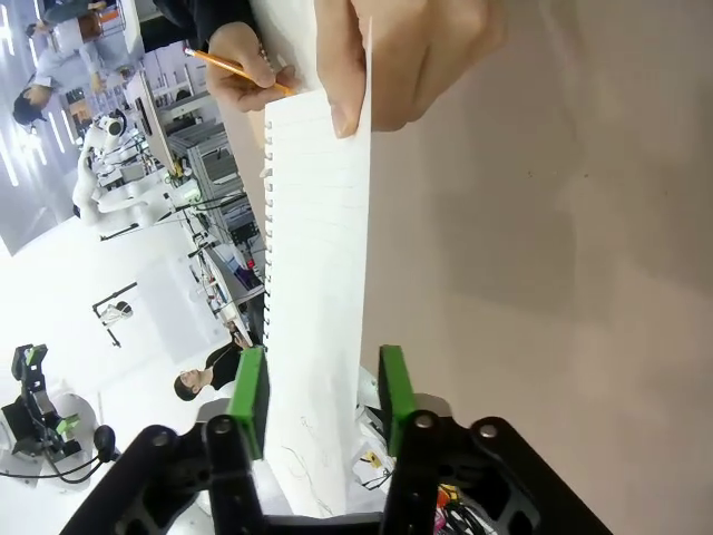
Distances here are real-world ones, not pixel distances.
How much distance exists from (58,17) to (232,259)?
177.4 centimetres

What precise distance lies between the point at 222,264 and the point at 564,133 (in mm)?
2310

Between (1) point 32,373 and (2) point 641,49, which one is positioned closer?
(2) point 641,49

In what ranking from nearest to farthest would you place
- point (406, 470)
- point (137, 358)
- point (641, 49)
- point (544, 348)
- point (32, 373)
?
1. point (406, 470)
2. point (641, 49)
3. point (544, 348)
4. point (32, 373)
5. point (137, 358)

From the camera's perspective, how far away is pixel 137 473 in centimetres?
8.1

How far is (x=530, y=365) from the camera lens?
0.947 ft

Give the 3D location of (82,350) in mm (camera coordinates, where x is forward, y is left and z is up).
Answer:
(2360, 1922, -512)

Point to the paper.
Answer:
(318, 323)

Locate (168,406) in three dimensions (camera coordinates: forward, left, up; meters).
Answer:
(2.523, 1.312, -0.897)

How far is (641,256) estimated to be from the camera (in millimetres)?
172

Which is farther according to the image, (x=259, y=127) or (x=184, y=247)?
(x=184, y=247)

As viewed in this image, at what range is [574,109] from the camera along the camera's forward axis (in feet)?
0.553

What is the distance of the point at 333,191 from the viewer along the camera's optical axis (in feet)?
0.559

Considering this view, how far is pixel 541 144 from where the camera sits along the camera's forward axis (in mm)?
196

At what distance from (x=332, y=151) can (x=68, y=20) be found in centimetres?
201.2

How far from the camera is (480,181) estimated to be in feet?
0.819

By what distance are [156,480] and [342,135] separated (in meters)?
0.139

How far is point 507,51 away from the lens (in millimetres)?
183
